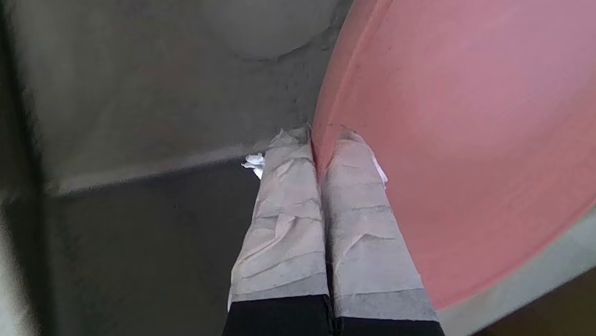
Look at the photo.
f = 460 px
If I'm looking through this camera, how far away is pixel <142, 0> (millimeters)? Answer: Approx. 358 mm
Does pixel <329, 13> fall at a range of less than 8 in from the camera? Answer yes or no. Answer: No
